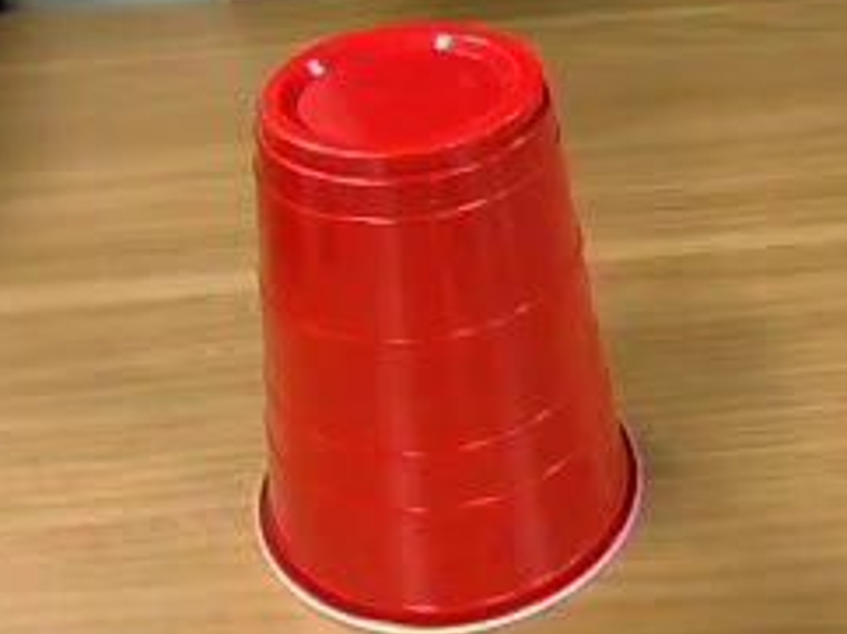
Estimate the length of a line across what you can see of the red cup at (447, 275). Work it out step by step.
Real size ≈ 13.6 cm
Edge pixels: (445, 25), (451, 631)
Apparent size = sqrt((451 - 445)^2 + (631 - 25)^2) = 606 px
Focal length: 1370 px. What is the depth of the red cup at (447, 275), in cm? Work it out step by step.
Distance = focal length * real size / apparent size = 1370 * 13.6 / 606 = 30.7 cm
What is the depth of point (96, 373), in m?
0.395
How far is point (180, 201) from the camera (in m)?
0.477
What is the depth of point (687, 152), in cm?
48.5
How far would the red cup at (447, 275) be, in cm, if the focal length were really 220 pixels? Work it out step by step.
Distance = focal length * real size / apparent size = 220 * 13.6 / 606 = 4.9 cm
